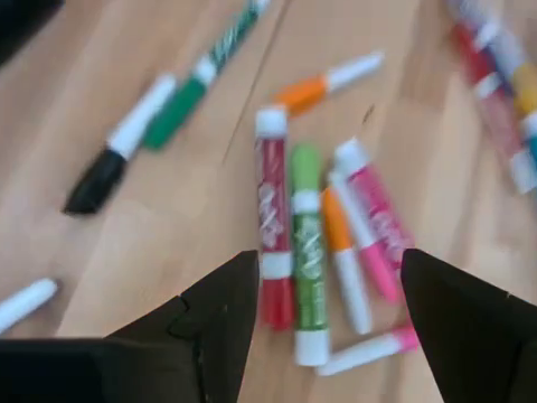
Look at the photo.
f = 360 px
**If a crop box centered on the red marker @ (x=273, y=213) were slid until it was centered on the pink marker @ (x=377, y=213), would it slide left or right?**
Right.

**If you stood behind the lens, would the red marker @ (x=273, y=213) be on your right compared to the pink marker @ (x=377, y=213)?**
No.

